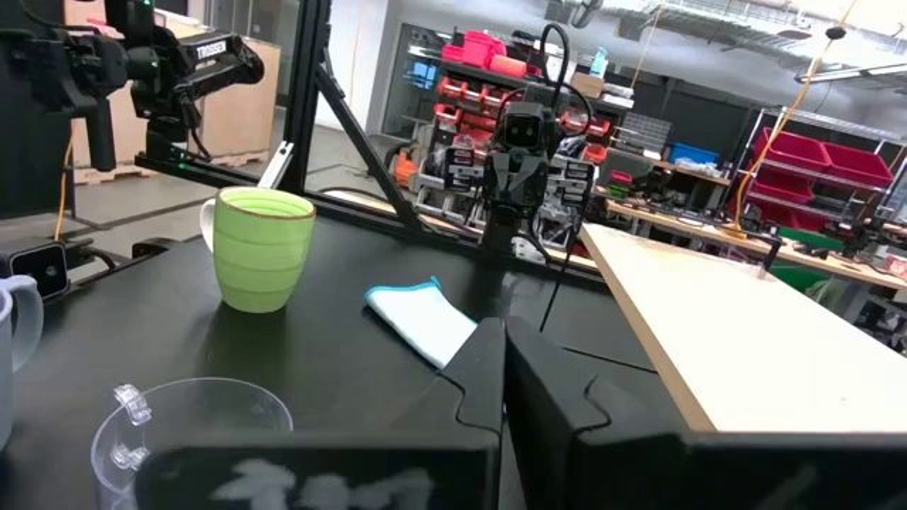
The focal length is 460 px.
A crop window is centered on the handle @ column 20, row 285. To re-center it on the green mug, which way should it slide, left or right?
Right
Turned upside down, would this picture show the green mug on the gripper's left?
No
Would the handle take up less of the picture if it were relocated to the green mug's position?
Yes
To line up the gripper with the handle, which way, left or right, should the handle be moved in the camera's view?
Right
